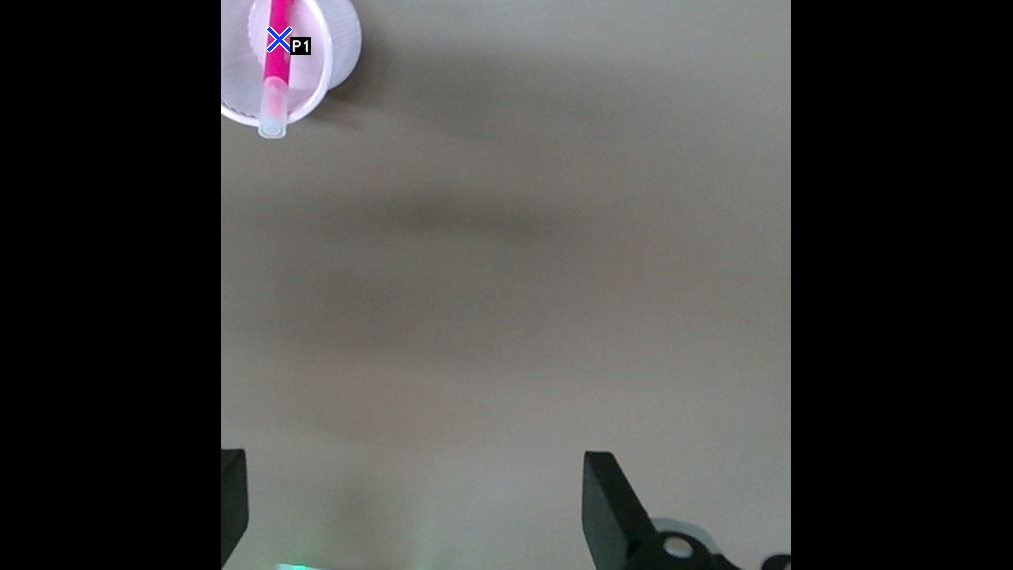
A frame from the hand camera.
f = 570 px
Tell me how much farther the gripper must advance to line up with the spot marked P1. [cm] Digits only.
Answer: 20
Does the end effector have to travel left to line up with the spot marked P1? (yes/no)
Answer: Yes
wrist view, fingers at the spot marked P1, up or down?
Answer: up
